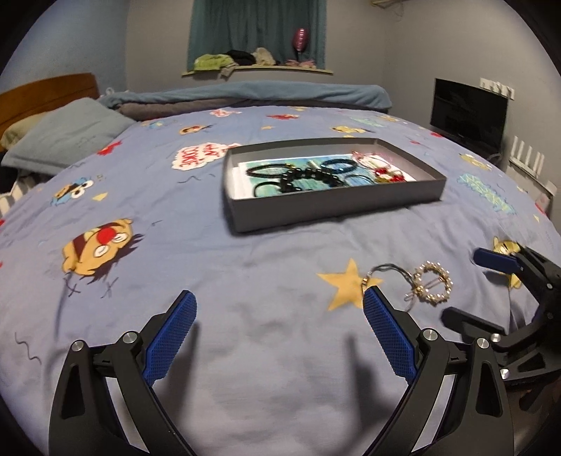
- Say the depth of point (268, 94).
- Close to 1.02 m.
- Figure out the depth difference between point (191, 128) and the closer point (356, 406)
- By about 0.54 m.
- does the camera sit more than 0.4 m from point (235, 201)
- No
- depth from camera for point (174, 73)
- Estimated at 1.58 m.
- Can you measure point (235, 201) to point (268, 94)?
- About 1.12 m apart.
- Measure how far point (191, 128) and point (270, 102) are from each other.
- Approximately 0.60 m.
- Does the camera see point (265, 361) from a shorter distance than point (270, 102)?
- Yes
